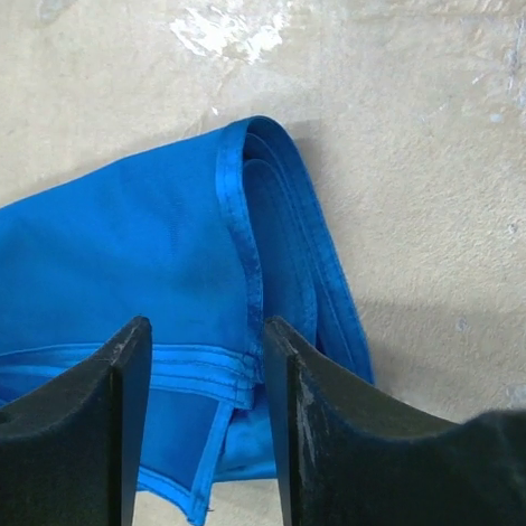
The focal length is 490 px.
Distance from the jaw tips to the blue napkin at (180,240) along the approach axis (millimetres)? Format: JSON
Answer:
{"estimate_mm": 27}
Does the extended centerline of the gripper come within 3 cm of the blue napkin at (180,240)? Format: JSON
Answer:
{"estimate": true}
